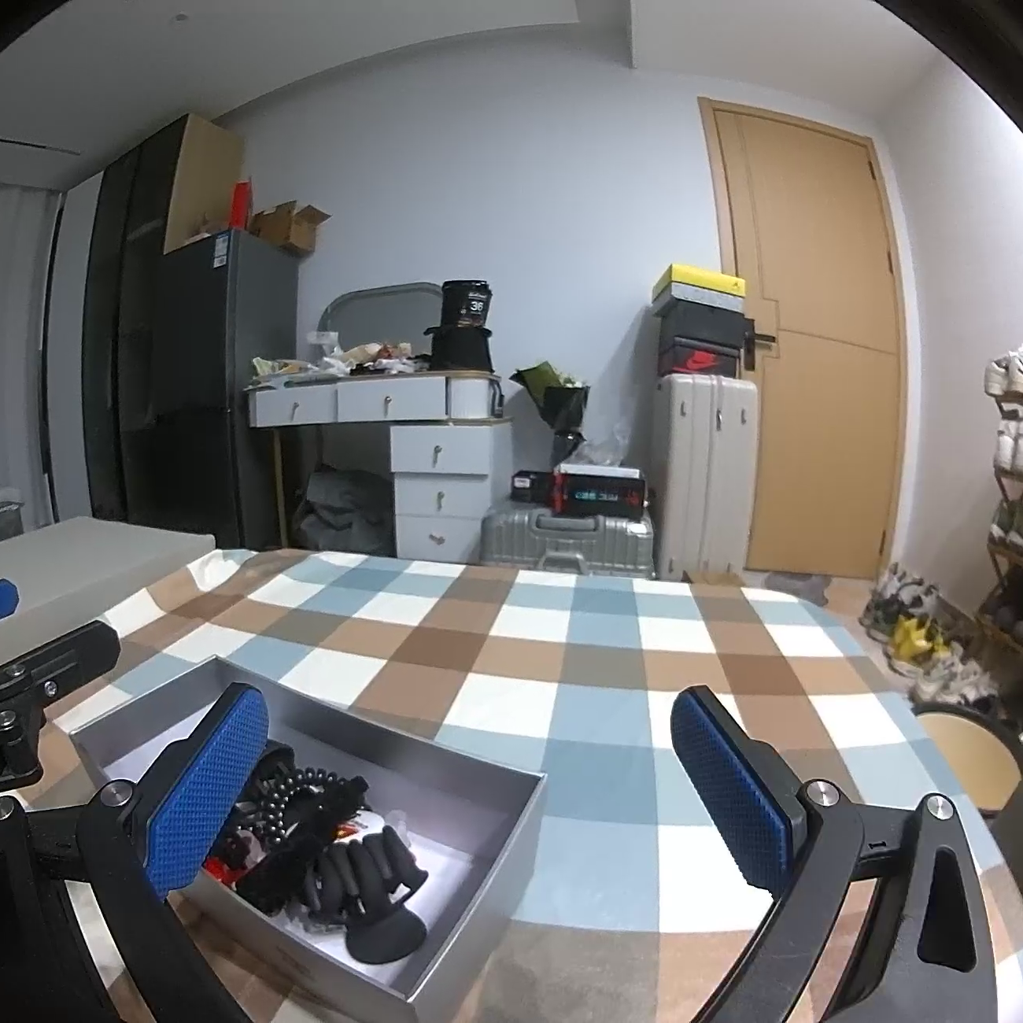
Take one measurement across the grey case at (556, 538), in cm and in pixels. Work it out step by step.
Physical size ≈ 46.2 cm
Edge pixels: (482, 531), (653, 548)
Size in pixels = √((653 - 482)² + (548 - 531)²) = 172 px
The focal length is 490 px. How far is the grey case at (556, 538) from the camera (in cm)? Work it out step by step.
Depth = focal length × physical size / size in pixels = 490 × 46.2 / 172 = 131.6 cm
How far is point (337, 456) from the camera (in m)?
2.092
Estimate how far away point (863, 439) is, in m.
1.509
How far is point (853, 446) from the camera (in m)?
1.533
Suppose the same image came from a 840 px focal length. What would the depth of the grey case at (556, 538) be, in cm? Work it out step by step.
Depth = focal length × physical size / size in pixels = 840 × 46.2 / 172 = 225.6 cm
